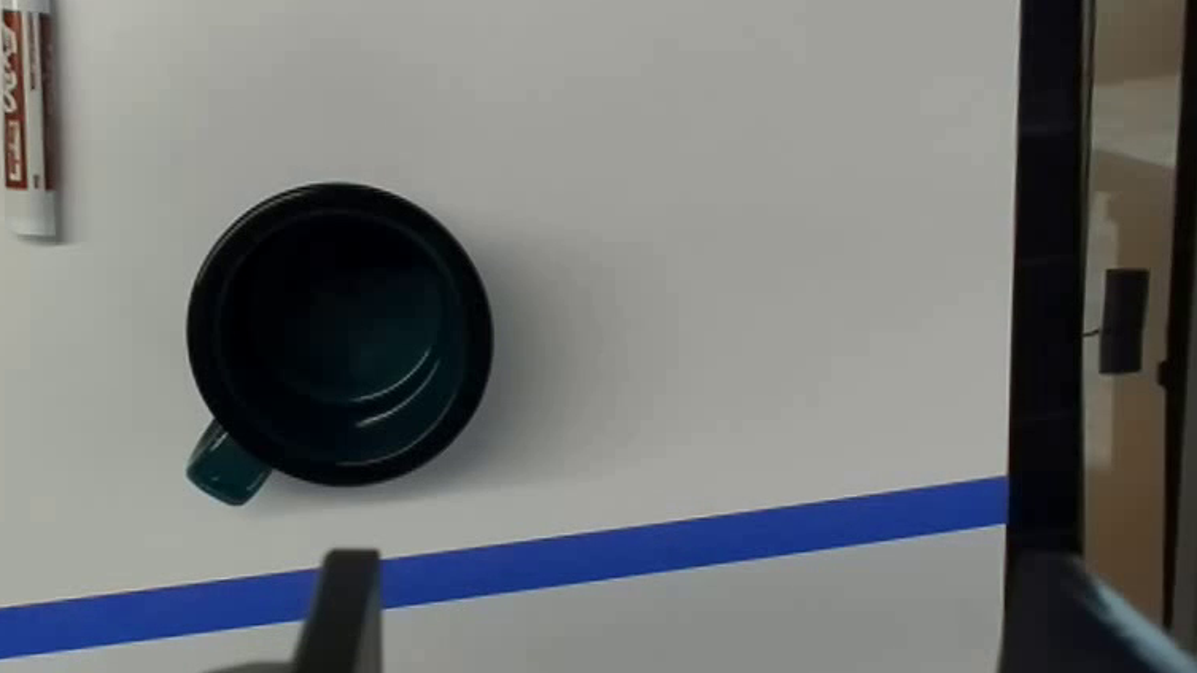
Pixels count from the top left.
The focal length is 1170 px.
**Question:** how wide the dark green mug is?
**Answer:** 0.102 meters

